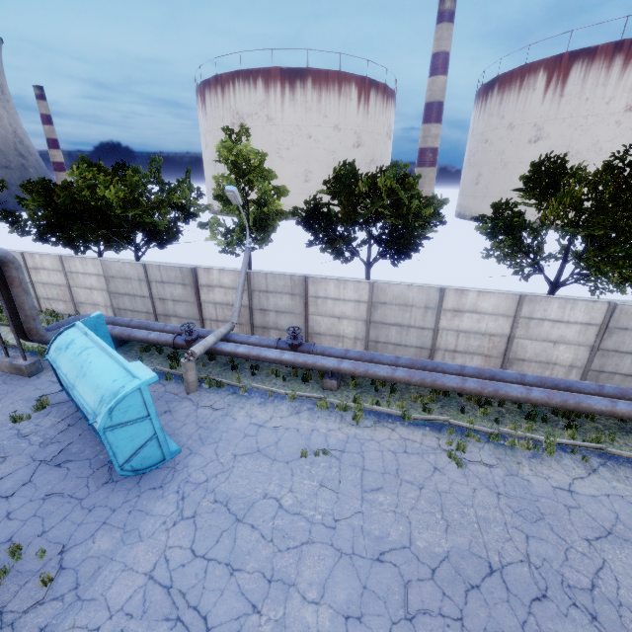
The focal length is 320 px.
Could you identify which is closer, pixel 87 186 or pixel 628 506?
pixel 628 506

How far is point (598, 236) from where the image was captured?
39.9ft

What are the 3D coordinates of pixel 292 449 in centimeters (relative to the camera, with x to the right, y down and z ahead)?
(-71, 411, 970)

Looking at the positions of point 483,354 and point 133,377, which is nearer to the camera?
point 133,377

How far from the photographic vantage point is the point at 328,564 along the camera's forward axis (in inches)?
266

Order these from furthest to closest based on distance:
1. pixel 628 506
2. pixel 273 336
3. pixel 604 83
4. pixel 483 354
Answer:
pixel 604 83, pixel 273 336, pixel 483 354, pixel 628 506

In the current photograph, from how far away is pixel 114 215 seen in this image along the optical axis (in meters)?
17.2

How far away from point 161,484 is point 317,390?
6.05 m

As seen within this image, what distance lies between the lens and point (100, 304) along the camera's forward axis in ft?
60.1

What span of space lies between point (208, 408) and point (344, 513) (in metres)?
6.07

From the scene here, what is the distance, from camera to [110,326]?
48.7ft

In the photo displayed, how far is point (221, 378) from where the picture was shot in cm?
1323

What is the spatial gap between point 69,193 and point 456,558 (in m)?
22.2

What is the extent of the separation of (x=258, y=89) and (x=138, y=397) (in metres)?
79.7

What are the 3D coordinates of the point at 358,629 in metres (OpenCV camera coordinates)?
(0.78, 5.72, 5.77)

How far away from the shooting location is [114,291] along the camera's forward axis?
17.6m

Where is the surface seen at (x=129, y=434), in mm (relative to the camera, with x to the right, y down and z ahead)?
(-4814, 3077, 8172)

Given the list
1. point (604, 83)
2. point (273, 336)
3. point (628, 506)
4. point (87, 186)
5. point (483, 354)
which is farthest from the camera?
point (604, 83)

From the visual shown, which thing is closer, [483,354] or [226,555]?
[226,555]

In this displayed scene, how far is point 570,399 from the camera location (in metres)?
10.2

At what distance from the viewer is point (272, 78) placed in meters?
67.1

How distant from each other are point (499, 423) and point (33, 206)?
35406 mm

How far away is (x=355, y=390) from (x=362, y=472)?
3911 mm
